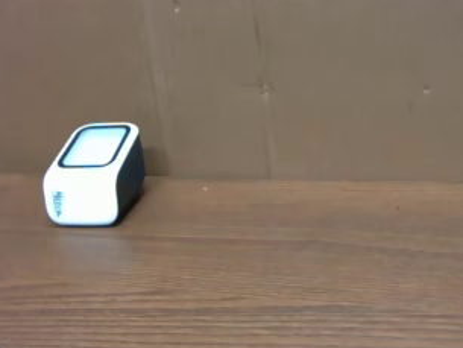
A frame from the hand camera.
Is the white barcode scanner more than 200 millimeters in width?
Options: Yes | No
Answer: No
